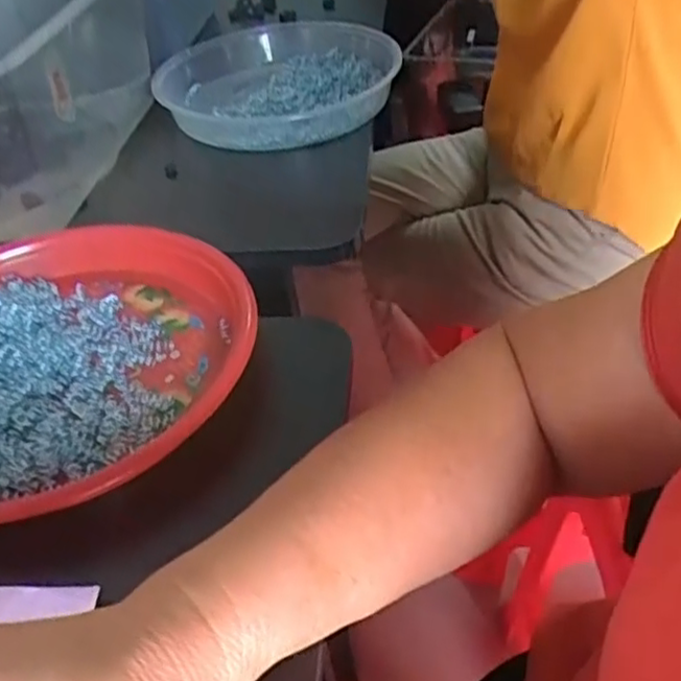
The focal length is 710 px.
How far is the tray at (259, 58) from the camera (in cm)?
67.1
